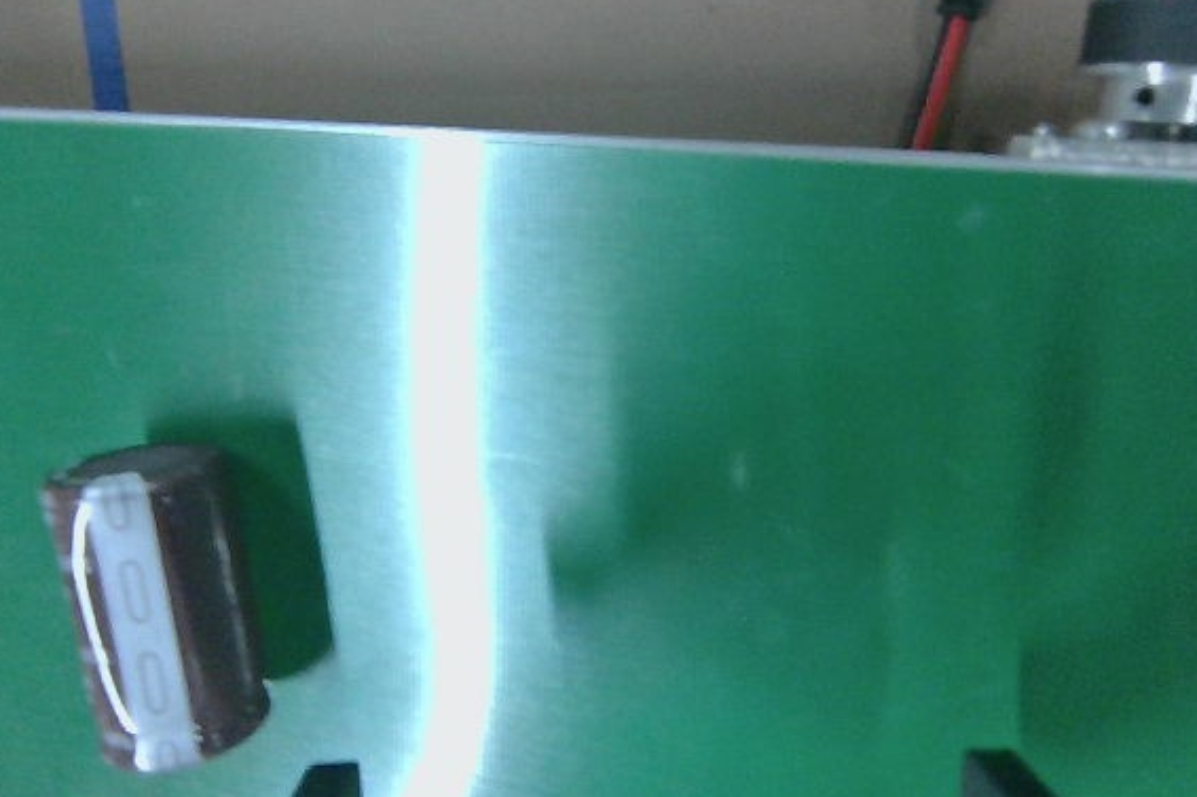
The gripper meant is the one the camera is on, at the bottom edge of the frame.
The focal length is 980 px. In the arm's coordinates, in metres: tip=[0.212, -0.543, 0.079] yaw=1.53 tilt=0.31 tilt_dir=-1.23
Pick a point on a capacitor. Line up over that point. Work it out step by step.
Capacitor: at (138, 519)
Going straight down, the gripper lands at: (673, 731)
Offset right in the picture ≈ -0.088 m
Offset up in the picture ≈ 0.040 m
Picture right, in the arm's axes = (cos(yaw), sin(yaw)) = (cos(1.53), sin(1.53)) = (0.041, 0.999)
Picture up, in the arm's axes = (-sin(yaw), cos(yaw)) = (-0.999, 0.041)
Move = offset right × picture right + offset up × picture up = -0.088 × (0.041, 0.999) + 0.040 × (-0.999, 0.041) = (-0.044, -0.086) m
New position = tip + move = (0.212, -0.543) + (-0.044, -0.086) = (0.168, -0.629) m
Length of the move = √((-0.044)² + (-0.086)²) = 0.097 m
Lined up before the move (within 0.02 m)? 0.097 ≥ 0.02, so no
